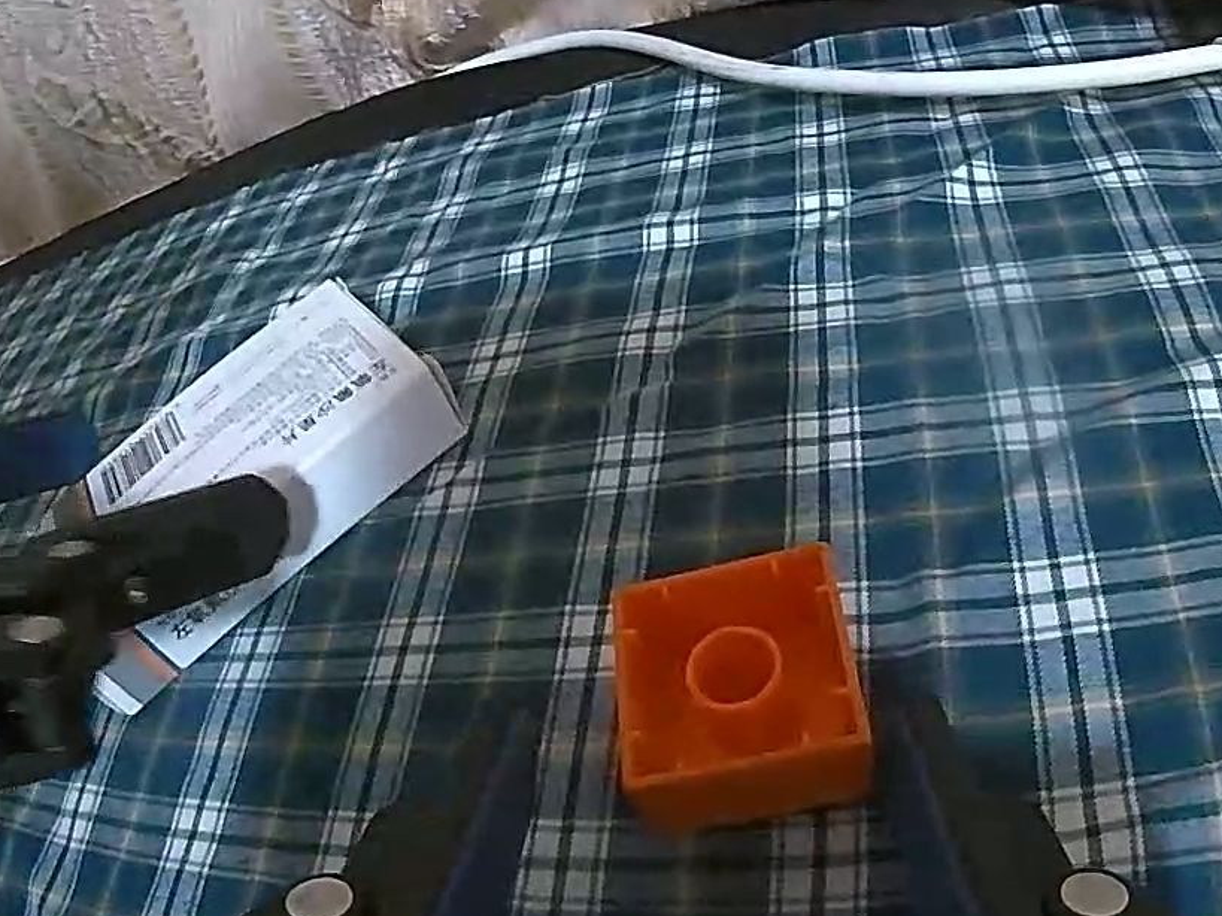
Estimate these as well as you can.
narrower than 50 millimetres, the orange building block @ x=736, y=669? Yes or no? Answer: yes
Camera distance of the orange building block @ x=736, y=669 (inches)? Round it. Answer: 5
